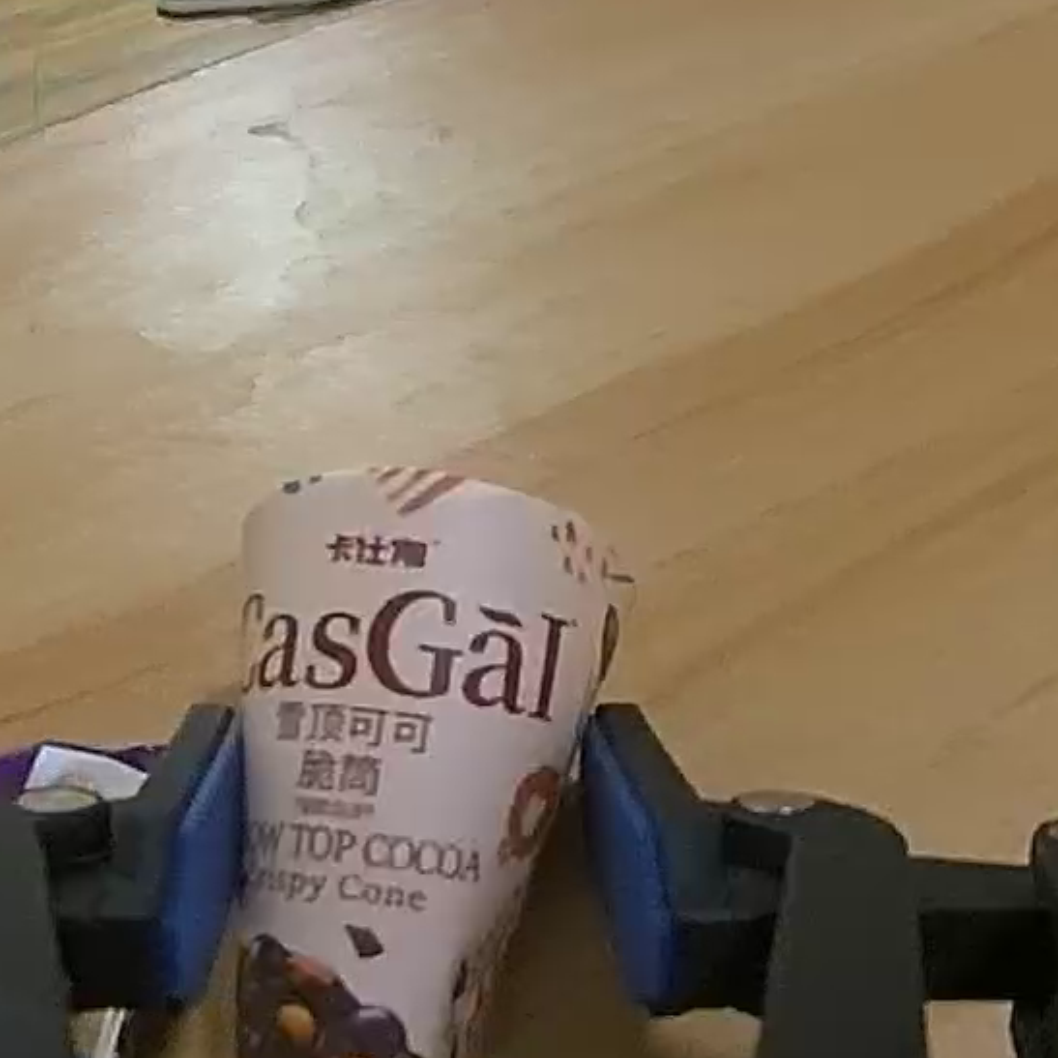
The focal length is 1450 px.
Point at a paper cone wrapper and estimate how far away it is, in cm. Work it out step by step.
Position in the image: (428, 625)
Endpoints: (248, 795), (562, 801)
Size in pixels = sqrt((562 - 248)**2 + (801 - 795)**2) = 314 px
Real size ~ 2.9 cm
Depth = focal length * real size / size in pixels = 1450 * 2.9 / 314 = 13.4 cm
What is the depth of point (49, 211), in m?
0.291
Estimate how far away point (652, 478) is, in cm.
20.8
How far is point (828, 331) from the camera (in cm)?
22.5
